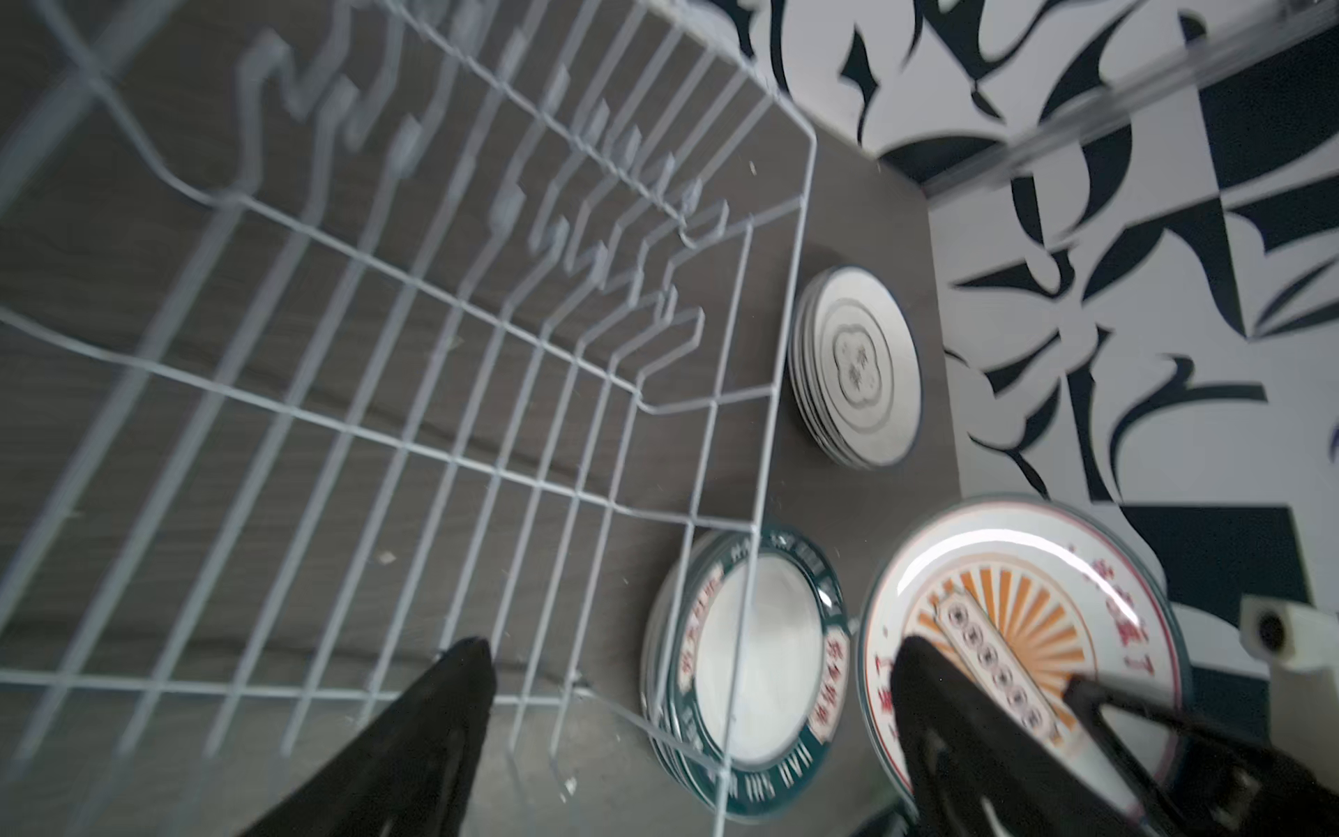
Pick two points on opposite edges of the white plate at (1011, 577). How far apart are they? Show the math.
Physical size ~ 17.4 cm
Opposite edges: (860, 634), (1188, 668)
Apparent size = sqrt((1188 - 860)**2 + (668 - 634)**2) = 330 px
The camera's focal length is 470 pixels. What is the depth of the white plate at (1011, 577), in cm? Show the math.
Depth = focal length * physical size / apparent size = 470 * 17.4 / 330 = 24.8 cm
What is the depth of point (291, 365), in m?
0.237
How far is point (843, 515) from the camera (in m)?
0.506
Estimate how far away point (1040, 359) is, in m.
0.649
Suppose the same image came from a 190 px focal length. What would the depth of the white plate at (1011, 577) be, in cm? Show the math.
Depth = focal length * physical size / apparent size = 190 * 17.4 / 330 = 10.0 cm
